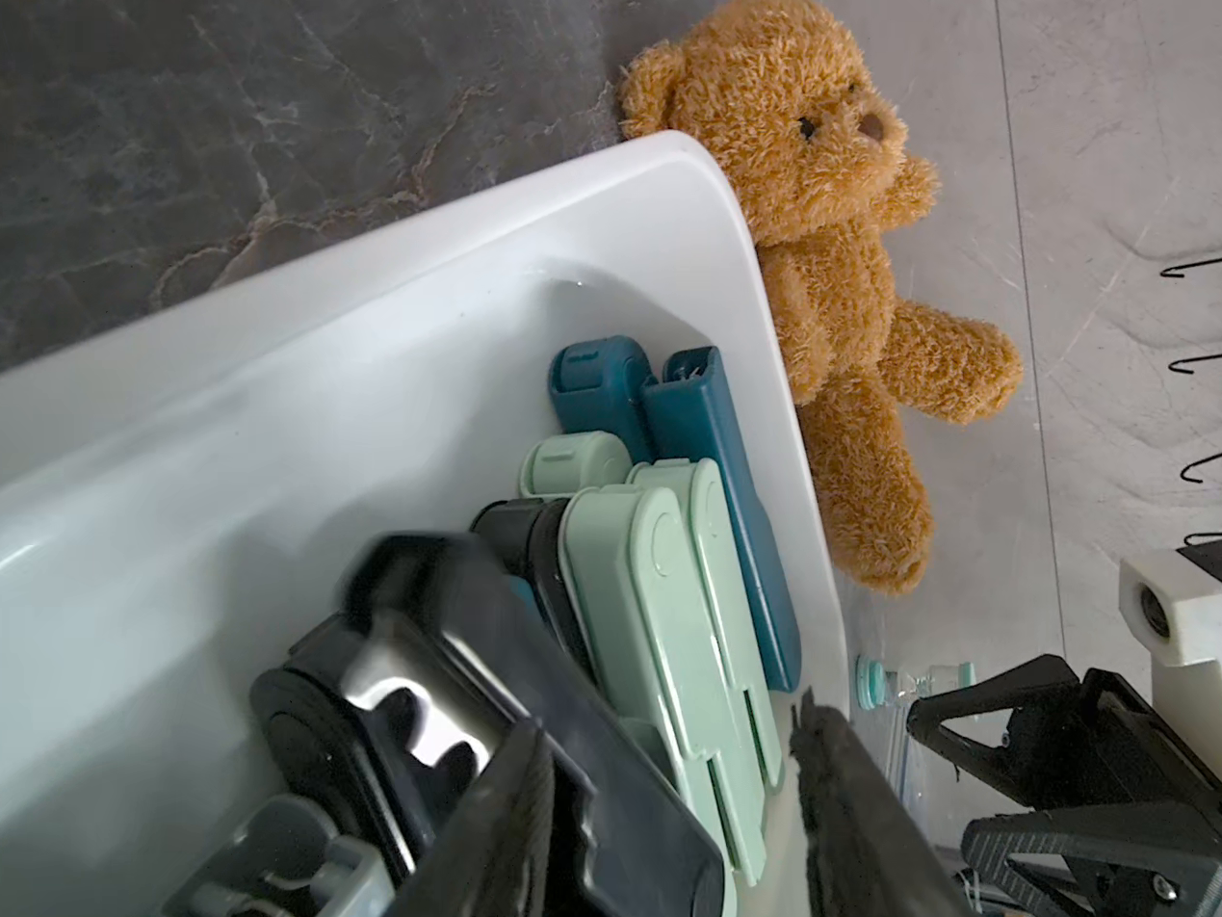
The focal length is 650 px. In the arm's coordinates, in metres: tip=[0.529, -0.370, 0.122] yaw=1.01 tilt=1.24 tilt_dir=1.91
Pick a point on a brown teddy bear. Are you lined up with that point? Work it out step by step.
Brown teddy bear: pixel (818, 167)
Spot straight below the gripper: (391, 732)
Gap right in the picture ≈ 0.155 m
Gap up in the picture ≈ 0.212 m
Picture right, in the arm's axes = (cos(yaw), sin(yaw)) = (cos(1.01), sin(1.01)) = (0.532, 0.847)
Picture up, in the arm's axes = (-sin(yaw), cos(yaw)) = (-0.847, 0.532)
Move = gap right × picture right + gap up × picture up = 0.155 × (0.532, 0.847) + 0.212 × (-0.847, 0.532) = (-0.097, 0.244) m
New position = tip + move = (0.529, -0.370) + (-0.097, 0.244) = (0.432, -0.126) m
Length of the move = √((-0.097)² + 0.244²) = 0.263 m
Lined up (within 0.02 m)? 0.263 ≥ 0.02, so no
